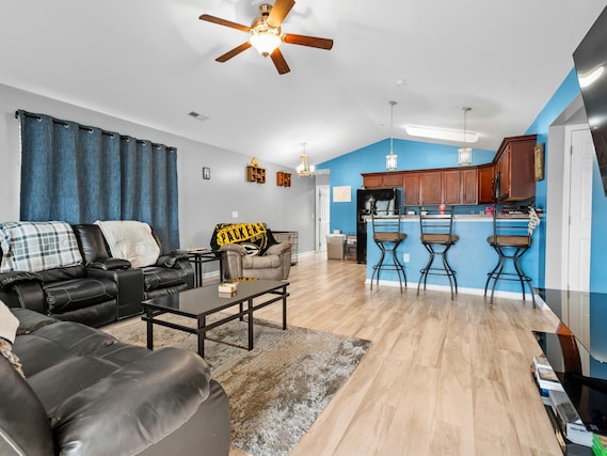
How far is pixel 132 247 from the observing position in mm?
3654

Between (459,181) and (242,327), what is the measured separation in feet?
18.8

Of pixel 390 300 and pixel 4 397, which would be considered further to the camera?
pixel 390 300

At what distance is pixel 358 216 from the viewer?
7.35 metres

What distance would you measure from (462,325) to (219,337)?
227 centimetres

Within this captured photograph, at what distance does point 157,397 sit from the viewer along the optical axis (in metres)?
0.81

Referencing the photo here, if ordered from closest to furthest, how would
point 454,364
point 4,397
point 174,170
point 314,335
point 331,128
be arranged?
point 4,397 → point 454,364 → point 314,335 → point 174,170 → point 331,128

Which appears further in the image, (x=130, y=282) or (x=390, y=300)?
(x=390, y=300)

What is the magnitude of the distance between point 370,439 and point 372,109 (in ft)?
16.1

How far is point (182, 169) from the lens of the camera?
4.89m

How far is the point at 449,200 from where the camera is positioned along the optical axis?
6.70m

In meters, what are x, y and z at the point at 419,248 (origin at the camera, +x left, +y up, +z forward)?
(-1.67, -0.29, 4.52)

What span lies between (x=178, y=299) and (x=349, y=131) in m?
5.32

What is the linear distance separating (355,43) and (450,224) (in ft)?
8.12

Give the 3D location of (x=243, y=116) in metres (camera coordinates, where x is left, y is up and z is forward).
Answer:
(0.93, 1.72, 4.70)

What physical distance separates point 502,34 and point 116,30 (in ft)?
10.5

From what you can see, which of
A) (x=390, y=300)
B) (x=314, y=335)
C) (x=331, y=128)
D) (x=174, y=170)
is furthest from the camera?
(x=331, y=128)

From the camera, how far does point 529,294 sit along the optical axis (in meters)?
3.94

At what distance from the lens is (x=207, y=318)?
311 cm

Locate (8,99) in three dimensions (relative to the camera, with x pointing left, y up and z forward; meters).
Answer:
(3.00, 1.30, 2.95)

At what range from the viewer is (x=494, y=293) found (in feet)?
13.3

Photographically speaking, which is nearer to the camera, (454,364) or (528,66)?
(454,364)

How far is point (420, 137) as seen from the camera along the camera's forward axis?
6.37 metres
